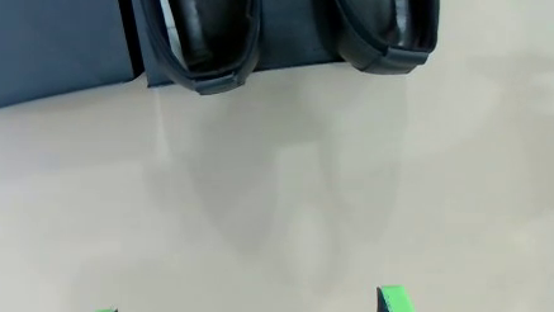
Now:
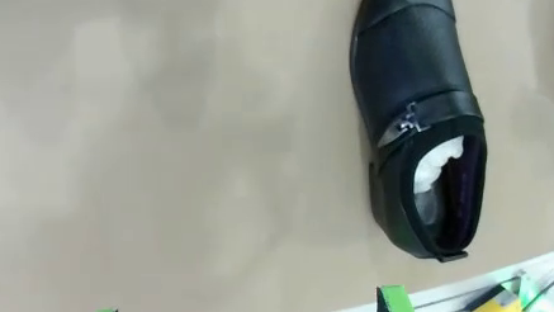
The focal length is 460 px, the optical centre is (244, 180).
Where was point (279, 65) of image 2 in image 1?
[452, 184]
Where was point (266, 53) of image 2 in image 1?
[442, 175]
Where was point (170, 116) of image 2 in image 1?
[360, 229]
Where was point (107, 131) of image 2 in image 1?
[303, 242]
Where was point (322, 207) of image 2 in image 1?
[477, 303]
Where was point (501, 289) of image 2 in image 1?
out of view
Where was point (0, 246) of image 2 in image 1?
out of view
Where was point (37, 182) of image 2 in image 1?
[233, 284]
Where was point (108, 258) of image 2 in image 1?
out of view
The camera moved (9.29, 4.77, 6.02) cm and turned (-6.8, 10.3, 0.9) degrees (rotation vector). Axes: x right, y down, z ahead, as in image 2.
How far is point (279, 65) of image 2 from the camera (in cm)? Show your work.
Same point in image 1: (452, 184)
Lens distortion: too large to triangulate
Depth ≈ 37.5 cm
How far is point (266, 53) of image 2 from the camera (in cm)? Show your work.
Same point in image 1: (442, 175)
Lens distortion: too large to triangulate
Depth ≈ 37.1 cm
